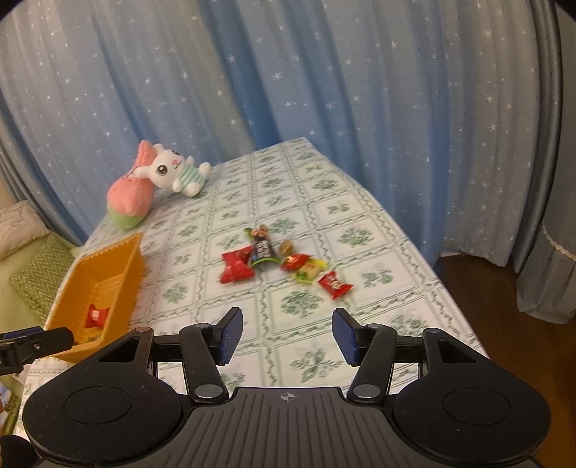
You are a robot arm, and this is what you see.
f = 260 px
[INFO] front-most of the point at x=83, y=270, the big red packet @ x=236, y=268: big red packet @ x=236, y=268
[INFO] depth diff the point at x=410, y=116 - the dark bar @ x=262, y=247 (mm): 313
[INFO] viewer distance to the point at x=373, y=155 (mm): 887
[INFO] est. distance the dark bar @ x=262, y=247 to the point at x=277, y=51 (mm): 660
